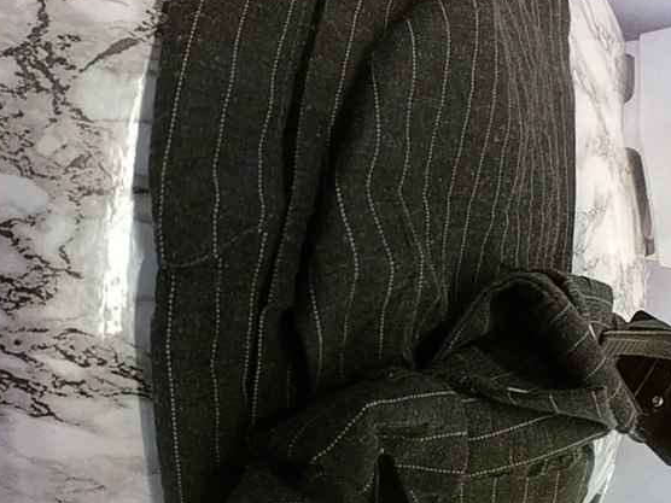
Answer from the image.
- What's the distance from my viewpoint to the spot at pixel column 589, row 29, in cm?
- About 29.3 centimetres.
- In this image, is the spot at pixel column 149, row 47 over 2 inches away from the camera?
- yes
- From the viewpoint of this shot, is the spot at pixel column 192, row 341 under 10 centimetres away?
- yes
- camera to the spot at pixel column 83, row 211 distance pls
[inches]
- I'd estimate 3.0 inches.
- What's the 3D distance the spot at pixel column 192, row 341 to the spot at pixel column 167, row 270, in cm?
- It comes to 1.7 centimetres.
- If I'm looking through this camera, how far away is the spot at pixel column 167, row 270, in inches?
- Depth: 3.3 inches.
